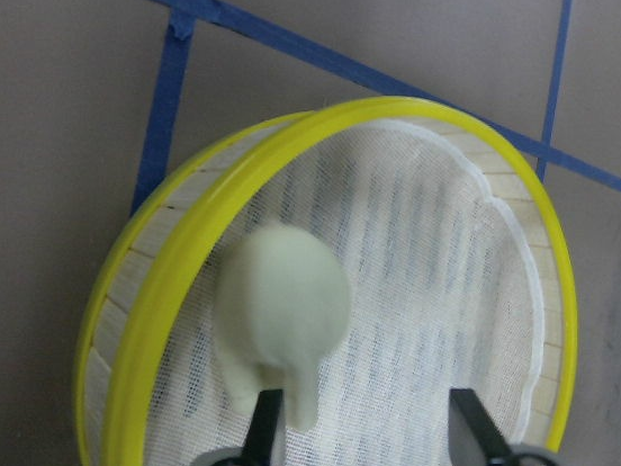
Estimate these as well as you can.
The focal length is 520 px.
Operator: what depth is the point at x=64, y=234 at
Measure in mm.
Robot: 184 mm
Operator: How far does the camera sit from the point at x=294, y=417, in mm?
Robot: 198 mm
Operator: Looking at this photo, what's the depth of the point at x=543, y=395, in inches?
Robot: 10 in
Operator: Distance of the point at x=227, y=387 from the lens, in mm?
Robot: 194 mm
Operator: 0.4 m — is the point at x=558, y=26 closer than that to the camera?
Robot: yes
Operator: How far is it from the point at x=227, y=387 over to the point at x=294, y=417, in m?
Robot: 0.03 m
